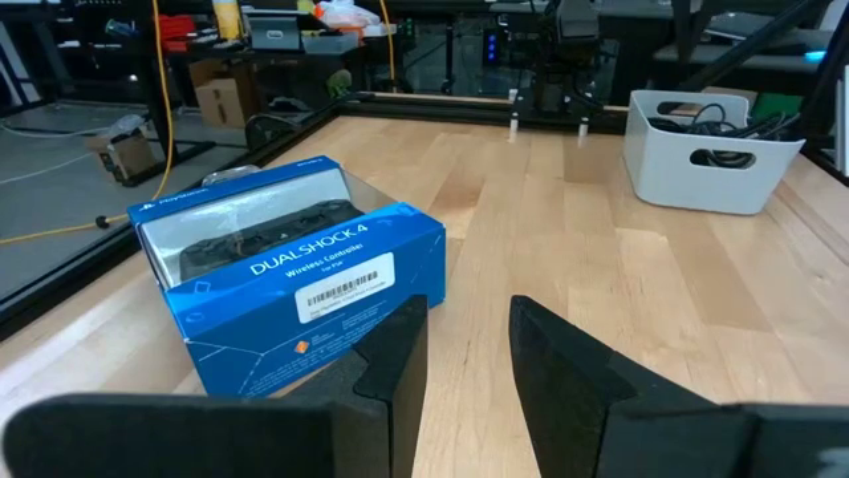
Along the gripper's pointing direction, how far is the fingertip plane from the box located at (289, 254) in inches? Roughly is fine. Number only.
=> 6
Is the gripper lined up with the box located at (289, 254) to within 2 in? Return a boolean.
=> False
